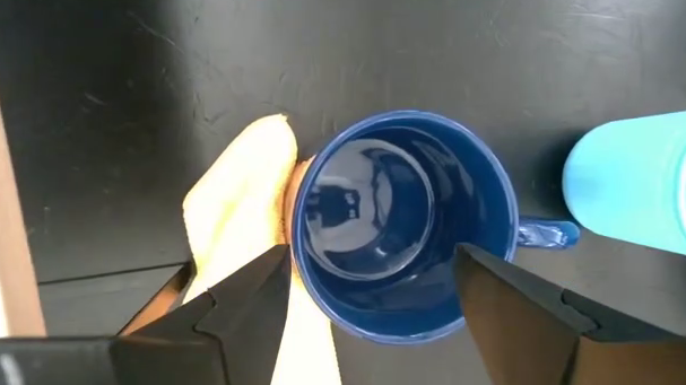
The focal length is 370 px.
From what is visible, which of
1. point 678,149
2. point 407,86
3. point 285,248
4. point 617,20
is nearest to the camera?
point 285,248

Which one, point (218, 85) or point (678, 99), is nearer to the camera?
point (218, 85)

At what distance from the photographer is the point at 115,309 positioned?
0.22 m

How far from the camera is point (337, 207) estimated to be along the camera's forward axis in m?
0.23

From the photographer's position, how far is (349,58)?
24.0 centimetres

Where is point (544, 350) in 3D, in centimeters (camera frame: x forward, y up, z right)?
(6.6, -2.9, 3.7)

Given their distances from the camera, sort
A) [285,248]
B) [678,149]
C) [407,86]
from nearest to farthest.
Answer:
1. [285,248]
2. [678,149]
3. [407,86]

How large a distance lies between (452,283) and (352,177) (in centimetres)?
8.9

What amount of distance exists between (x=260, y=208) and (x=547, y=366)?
0.16m

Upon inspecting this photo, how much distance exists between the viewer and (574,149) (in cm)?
26.0

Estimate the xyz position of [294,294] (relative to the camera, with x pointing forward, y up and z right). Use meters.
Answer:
(0.213, -0.060, -0.029)

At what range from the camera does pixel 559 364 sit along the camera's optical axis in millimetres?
62

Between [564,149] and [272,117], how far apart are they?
8.48 inches

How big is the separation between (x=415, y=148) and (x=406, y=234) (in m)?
0.06

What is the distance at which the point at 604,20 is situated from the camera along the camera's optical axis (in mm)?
275

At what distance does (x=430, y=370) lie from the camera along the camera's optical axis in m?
0.26

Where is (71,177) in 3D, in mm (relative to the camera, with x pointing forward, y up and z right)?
(211, 9, -159)

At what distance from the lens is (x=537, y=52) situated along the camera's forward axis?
10.48 inches

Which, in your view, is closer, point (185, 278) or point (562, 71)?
point (185, 278)

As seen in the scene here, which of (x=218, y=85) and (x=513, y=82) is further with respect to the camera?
(x=513, y=82)

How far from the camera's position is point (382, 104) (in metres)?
0.24

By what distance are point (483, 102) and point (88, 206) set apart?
26.4cm

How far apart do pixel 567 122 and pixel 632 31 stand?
0.09 meters
